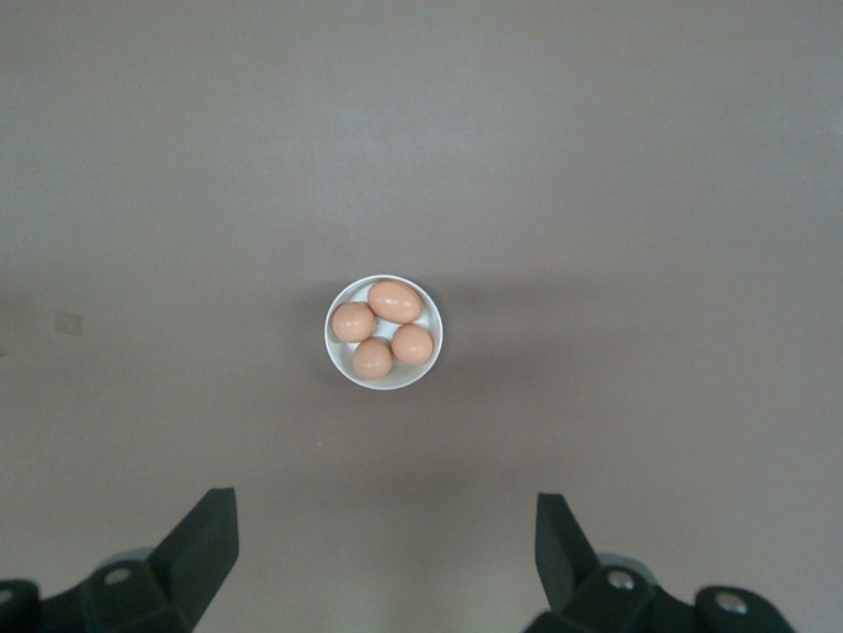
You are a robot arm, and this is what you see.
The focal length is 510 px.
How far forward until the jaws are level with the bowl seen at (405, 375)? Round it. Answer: 14 in
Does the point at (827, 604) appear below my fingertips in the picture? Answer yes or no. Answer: yes
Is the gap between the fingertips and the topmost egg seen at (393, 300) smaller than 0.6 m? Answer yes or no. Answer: yes
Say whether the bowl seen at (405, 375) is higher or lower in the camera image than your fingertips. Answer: higher
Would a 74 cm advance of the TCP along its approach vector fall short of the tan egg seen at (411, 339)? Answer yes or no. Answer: no
